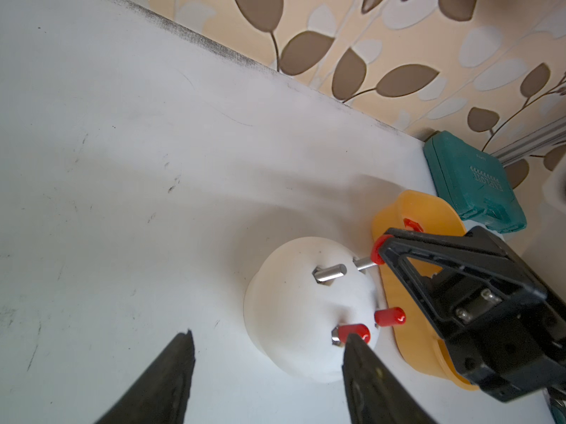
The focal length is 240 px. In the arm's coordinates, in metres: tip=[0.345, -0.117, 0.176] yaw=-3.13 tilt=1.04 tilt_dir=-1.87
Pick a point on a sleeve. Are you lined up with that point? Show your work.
Sleeve: at (375, 252)
Going straight down, the gripper lands at: (189, 347)
Error right in the image ≈ 0.109 m
Error up in the image ≈ 0.062 m
Image right, in the arm's axes = (cos(yaw), sin(yaw)) = (cos(-3.13), sin(-3.13)) = (-1.000, -0.012)
Image up, in the arm's axes = (-sin(yaw), cos(yaw)) = (0.012, -1.000)
Move = error right × image right + error up × image up = 0.109 × (-1.000, -0.012) + 0.062 × (0.012, -1.000) = (-0.108, -0.063) m
Goal = tip + move = (0.345, -0.117) + (-0.108, -0.063) = (0.237, -0.180) m
Distance to move = √((-0.108)² + (-0.063)²) = 0.125 m
Lined up (within 0.02 m)? 0.125 ≥ 0.02, so no
